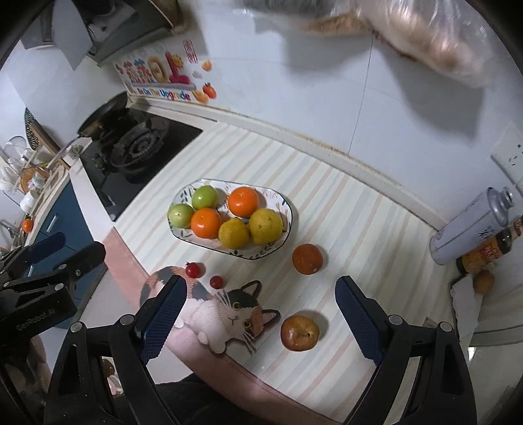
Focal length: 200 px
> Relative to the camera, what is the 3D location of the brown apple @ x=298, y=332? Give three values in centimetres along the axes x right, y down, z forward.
(6.0, 17.1, 27.7)
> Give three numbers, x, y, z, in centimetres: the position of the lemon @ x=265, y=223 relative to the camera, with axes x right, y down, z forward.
(1.0, 0.1, 35.2)
